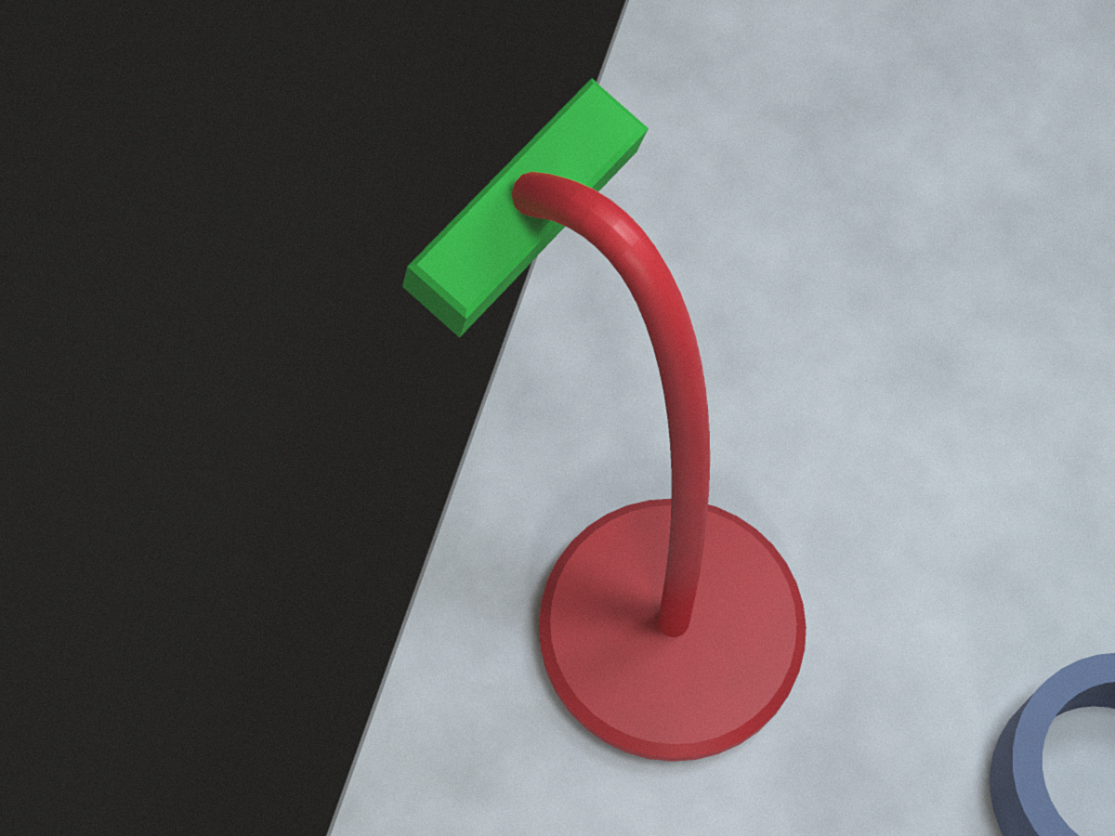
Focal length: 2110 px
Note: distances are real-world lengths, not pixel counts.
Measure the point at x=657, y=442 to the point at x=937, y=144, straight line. 0.22 meters.
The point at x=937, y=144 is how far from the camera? 1.06 meters.
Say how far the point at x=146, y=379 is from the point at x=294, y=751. 0.38 meters.
